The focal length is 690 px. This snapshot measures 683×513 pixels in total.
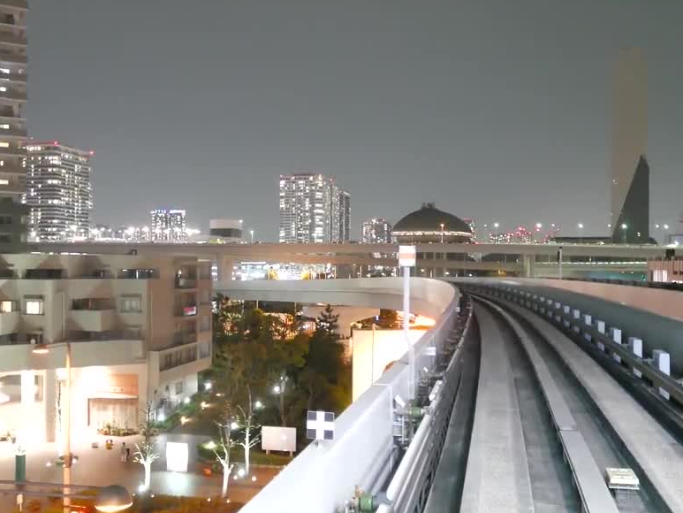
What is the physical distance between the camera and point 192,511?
28.9 metres

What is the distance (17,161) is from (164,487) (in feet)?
179

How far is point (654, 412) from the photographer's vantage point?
11822mm

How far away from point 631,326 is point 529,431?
8985mm

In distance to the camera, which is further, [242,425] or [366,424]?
[242,425]

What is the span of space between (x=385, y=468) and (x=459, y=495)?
1221 mm

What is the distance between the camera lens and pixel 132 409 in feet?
143

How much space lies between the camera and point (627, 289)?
30.4 meters

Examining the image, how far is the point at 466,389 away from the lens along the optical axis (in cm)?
1407

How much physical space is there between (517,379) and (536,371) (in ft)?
3.98

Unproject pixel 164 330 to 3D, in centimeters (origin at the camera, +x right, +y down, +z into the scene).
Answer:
(-1228, 514, 4764)

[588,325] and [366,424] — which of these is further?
[588,325]

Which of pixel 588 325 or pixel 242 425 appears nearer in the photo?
pixel 588 325

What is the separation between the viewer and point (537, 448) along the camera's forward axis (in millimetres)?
9706

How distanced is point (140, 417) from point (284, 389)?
30.3 ft

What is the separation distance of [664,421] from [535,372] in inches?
202

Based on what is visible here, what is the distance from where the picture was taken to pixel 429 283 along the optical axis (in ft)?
124

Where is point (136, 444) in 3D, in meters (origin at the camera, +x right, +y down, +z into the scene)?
(-11.11, 10.17, 36.99)

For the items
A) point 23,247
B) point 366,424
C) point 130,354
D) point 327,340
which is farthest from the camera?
point 23,247

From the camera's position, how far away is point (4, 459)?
38.7 m

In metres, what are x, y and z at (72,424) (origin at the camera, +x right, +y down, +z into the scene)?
(-17.07, 10.67, 43.08)

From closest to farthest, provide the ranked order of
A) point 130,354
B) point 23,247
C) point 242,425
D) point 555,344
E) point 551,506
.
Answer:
point 551,506
point 555,344
point 242,425
point 130,354
point 23,247

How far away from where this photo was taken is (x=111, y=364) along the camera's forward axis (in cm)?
4384
